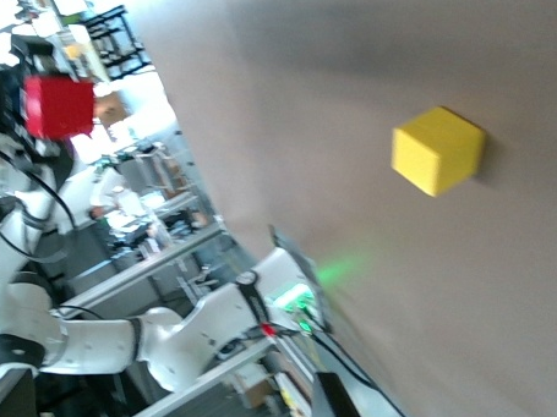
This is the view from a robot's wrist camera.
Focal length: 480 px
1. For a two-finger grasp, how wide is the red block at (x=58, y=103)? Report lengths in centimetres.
Roughly 6.4 centimetres.
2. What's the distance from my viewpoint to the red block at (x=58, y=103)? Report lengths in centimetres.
44.6 centimetres or so.
